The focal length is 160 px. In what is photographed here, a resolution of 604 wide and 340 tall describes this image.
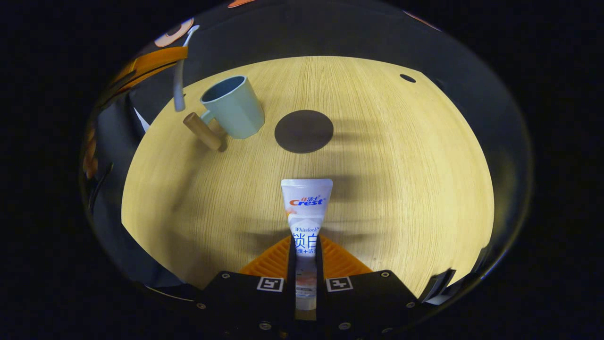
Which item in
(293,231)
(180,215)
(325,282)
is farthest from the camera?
(180,215)

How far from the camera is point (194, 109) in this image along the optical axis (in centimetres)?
26.4

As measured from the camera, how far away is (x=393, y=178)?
0.524 ft

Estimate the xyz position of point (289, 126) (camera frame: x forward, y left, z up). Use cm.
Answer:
(20.0, 1.2, 9.1)

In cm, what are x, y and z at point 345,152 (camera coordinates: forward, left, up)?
(17.7, -5.6, 4.4)

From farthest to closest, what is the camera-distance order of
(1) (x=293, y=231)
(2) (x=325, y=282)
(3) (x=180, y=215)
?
1. (3) (x=180, y=215)
2. (1) (x=293, y=231)
3. (2) (x=325, y=282)

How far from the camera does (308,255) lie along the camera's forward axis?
12.0 cm

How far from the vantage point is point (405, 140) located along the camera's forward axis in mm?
173

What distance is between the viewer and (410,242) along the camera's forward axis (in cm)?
13.4

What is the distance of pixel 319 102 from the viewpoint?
0.211 meters

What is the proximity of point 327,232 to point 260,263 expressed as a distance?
8.0 centimetres

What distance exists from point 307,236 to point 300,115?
7.15 inches

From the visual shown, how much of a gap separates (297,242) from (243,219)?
7.3cm

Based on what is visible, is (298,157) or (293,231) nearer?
(293,231)

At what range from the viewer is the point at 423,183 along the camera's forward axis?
151 millimetres

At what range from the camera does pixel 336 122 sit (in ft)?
0.637

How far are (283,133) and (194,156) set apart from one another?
0.154 meters

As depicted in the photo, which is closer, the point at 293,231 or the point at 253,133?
the point at 293,231

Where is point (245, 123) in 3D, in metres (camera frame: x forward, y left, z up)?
(0.184, 0.072, 0.093)

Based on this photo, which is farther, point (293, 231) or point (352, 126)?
point (352, 126)

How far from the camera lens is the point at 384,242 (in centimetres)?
14.0

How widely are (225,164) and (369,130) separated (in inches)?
7.96

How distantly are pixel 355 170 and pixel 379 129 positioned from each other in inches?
3.36
